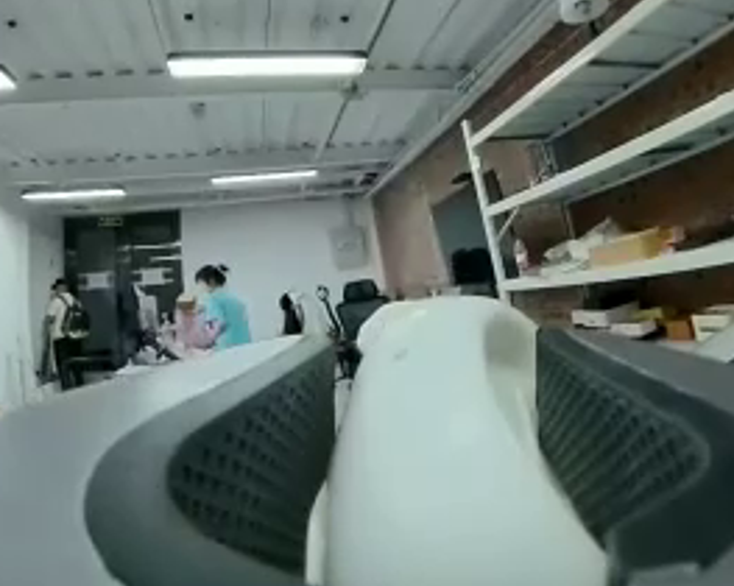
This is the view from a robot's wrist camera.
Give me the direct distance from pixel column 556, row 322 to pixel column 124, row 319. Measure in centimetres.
Just about 599.5 cm.
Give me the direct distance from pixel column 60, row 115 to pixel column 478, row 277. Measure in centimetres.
Just about 391.4 cm.
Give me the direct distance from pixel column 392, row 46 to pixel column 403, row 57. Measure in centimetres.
Just about 22.9 cm.
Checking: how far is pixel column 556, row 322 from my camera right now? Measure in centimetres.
The camera is 290.5 cm from pixel column 556, row 322.
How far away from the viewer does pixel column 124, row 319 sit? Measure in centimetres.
631.4 cm, roughly.
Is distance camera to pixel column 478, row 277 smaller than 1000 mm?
No
